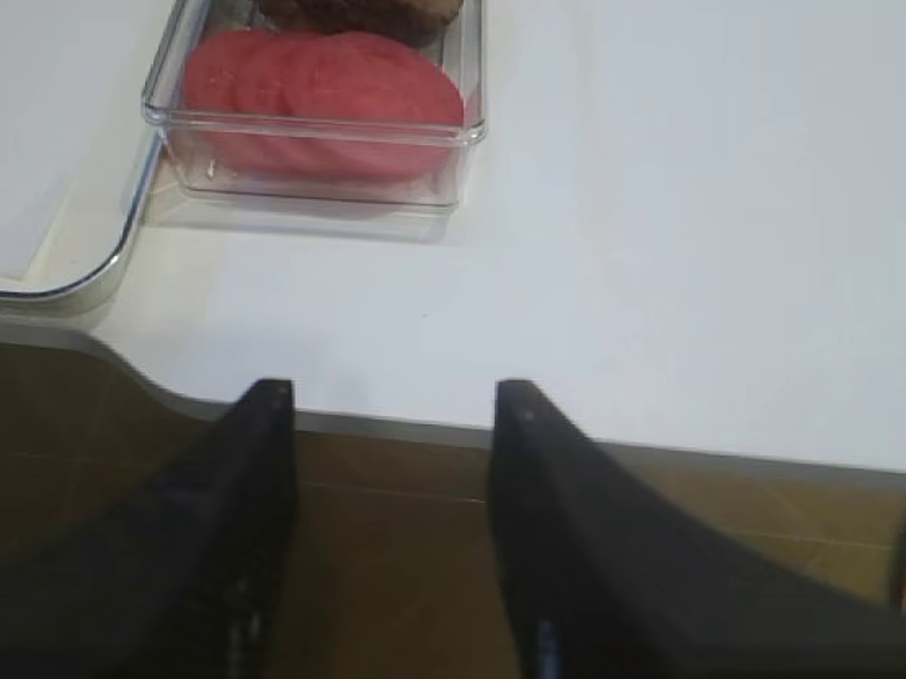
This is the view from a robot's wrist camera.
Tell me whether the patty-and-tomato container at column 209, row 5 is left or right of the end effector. left
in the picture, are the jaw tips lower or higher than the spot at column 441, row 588 higher
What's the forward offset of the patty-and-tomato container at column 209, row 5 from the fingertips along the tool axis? 28.4 cm
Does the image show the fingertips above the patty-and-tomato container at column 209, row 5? no
